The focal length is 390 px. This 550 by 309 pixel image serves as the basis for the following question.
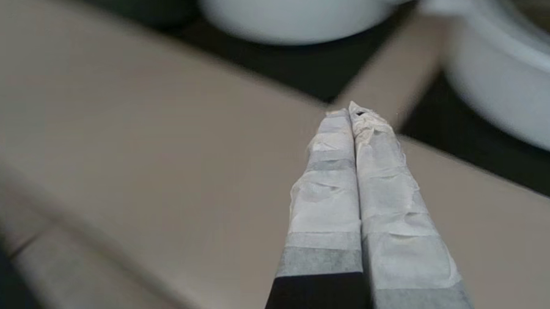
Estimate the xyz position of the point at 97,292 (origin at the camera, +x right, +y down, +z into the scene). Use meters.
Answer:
(-0.151, 0.119, 0.362)

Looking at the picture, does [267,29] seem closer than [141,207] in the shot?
No

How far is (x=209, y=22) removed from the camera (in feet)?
2.053

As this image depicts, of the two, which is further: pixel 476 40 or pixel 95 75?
pixel 95 75

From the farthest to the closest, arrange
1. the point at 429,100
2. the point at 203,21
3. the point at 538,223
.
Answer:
the point at 203,21 > the point at 429,100 > the point at 538,223

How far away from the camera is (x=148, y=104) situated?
0.508 m

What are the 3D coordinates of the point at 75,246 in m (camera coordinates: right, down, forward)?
(-0.184, 0.085, 0.393)

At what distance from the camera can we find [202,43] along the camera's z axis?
59.1cm

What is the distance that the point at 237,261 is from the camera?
36.5 centimetres

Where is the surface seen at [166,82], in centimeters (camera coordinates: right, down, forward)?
(-14.1, -9.6, 53.6)

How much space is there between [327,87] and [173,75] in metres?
0.208

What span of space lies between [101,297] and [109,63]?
0.344 meters

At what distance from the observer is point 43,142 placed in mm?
480

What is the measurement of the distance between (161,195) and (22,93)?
0.276 m

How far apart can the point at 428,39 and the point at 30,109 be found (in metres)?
0.533

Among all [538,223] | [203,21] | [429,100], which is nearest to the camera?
[538,223]

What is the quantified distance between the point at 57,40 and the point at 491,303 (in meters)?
0.665

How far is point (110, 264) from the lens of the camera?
14.84 inches

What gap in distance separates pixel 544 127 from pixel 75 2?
2.414 feet

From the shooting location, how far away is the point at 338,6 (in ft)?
1.734

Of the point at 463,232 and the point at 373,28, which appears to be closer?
the point at 463,232

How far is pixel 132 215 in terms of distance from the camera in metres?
0.405

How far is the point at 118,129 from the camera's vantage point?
48.3 centimetres
